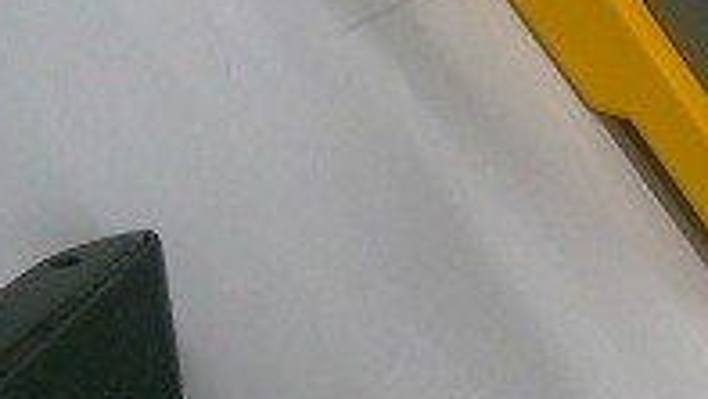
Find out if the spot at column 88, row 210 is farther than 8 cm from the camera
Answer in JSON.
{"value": true}
